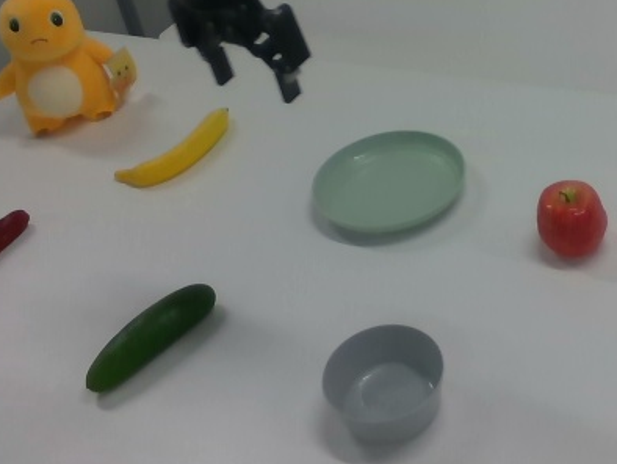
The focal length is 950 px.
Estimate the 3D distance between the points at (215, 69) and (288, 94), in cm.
9.4
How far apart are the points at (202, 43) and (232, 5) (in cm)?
8.7
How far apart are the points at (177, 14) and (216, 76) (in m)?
0.075
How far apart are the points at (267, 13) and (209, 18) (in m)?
0.068
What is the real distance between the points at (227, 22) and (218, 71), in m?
0.095
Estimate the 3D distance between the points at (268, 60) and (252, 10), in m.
0.050
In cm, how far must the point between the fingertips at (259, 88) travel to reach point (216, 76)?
4.7
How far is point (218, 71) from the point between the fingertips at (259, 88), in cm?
4.8
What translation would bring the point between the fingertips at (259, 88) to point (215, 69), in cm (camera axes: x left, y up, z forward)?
4.5, 1.9, 0.7
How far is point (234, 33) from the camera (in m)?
0.885
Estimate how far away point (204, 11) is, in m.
0.861
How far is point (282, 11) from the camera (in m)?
0.863
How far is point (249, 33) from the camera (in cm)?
88.6
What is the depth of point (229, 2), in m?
0.856
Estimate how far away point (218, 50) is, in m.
0.962
